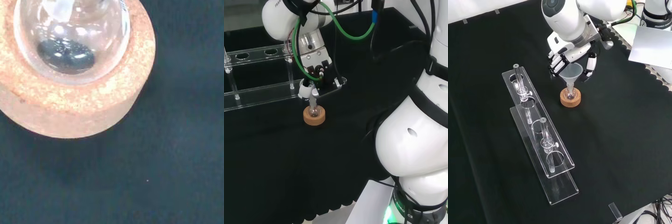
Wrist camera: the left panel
- Depth of the flask bulb at column 72, row 23 from the viewer?
[a] 2 centimetres
[b] 21 centimetres
[c] 5 centimetres
[d] 10 centimetres
- b
- Give me the range from the camera to the cork stand at column 67, row 105.
[a] 21 centimetres
[b] 45 centimetres
- a
- Camera distance of the point at column 115, row 223?
[a] 22 centimetres
[b] 11 centimetres
- a
- is the point at column 160, row 152 further away than 50 centimetres from cam
[a] No
[b] Yes
- a
- Let me know the depth of the point at column 53, row 109.
[a] 21 centimetres
[b] 13 centimetres
[c] 8 centimetres
[d] 34 centimetres
- a
